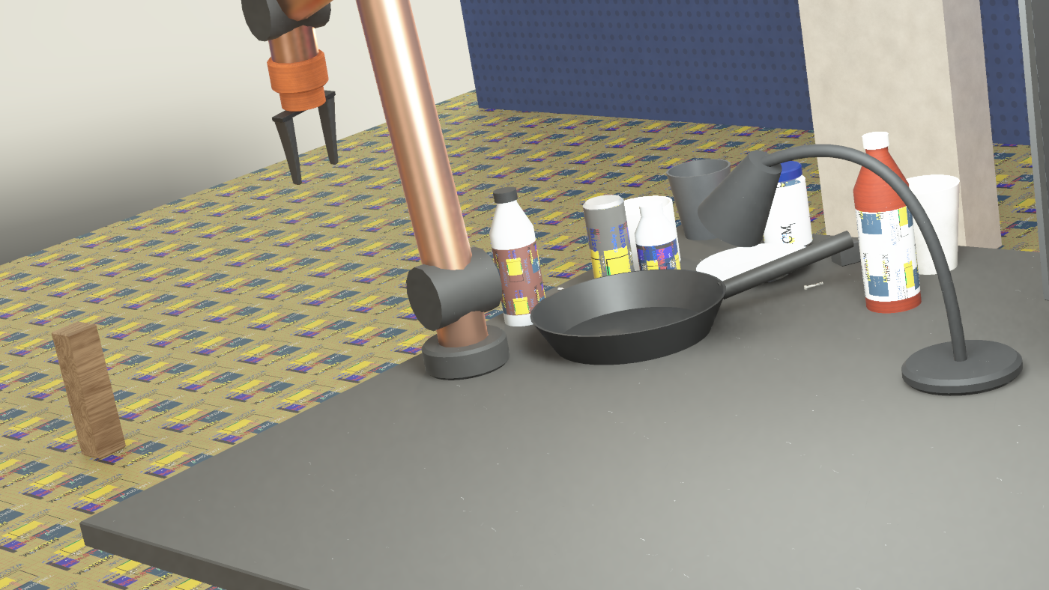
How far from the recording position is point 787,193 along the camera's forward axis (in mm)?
2491

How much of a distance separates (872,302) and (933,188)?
0.710 feet

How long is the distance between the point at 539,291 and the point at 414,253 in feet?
11.905

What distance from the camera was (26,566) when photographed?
4.120 metres

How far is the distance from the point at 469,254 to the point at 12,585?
7.108 ft

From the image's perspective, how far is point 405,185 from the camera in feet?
7.306

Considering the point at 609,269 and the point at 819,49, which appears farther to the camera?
the point at 819,49

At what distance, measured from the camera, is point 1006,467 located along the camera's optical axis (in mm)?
1773

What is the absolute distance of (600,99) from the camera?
7447 millimetres

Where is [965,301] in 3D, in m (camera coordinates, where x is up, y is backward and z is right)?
(-0.007, -2.226, 0.520)

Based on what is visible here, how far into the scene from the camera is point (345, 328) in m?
5.381

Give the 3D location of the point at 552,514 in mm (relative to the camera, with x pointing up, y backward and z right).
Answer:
(-214, -1840, 27)

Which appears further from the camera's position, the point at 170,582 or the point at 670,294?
the point at 170,582

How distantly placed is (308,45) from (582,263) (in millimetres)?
3241

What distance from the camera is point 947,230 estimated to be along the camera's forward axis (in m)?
2.317

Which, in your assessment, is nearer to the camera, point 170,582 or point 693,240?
point 693,240

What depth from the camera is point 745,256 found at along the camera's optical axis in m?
2.504
